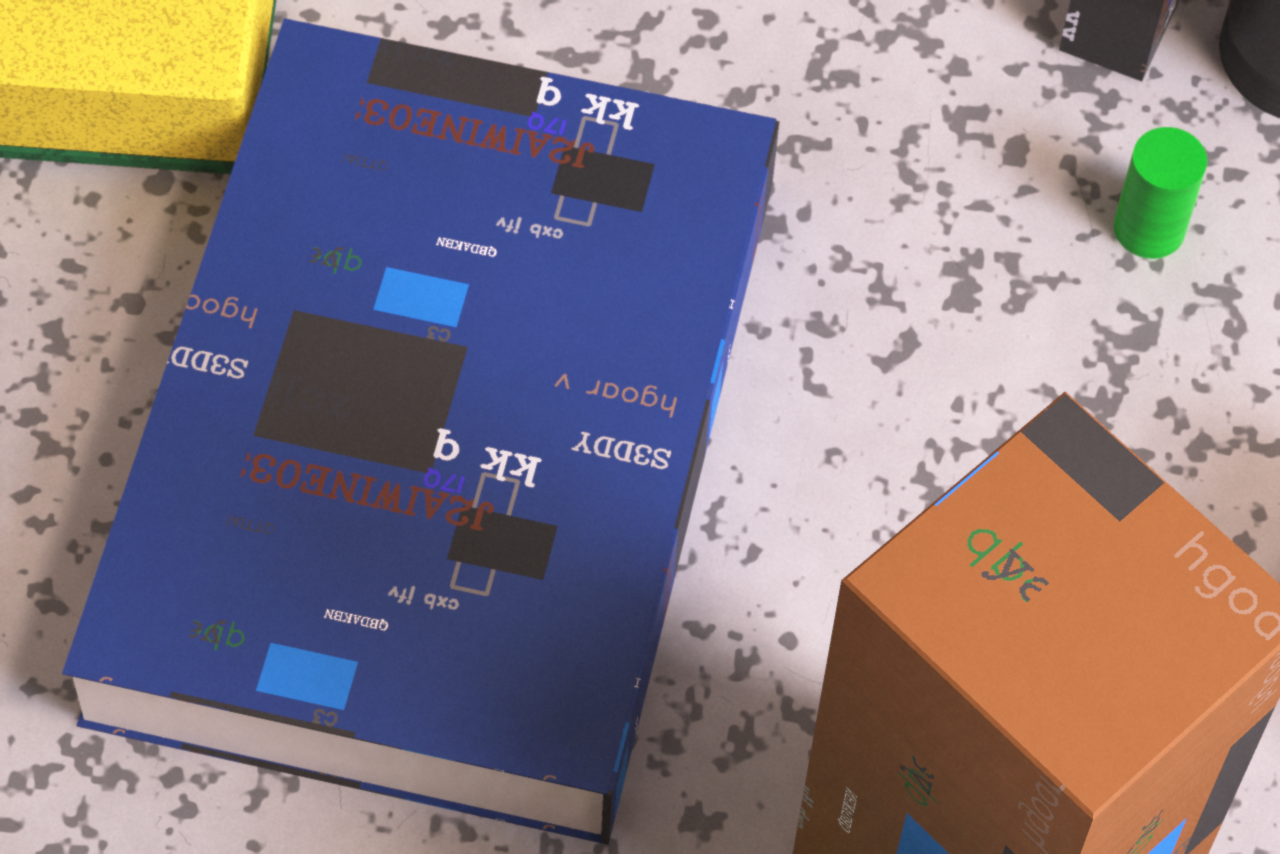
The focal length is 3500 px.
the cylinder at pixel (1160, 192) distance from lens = 96.6 cm
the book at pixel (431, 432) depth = 92.4 cm
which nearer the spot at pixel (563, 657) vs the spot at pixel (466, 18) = the spot at pixel (563, 657)
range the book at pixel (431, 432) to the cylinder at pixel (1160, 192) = 21.4 cm
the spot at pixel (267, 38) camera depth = 101.4 cm
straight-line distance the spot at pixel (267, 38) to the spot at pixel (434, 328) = 12.5 cm
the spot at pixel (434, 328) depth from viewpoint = 94.0 cm
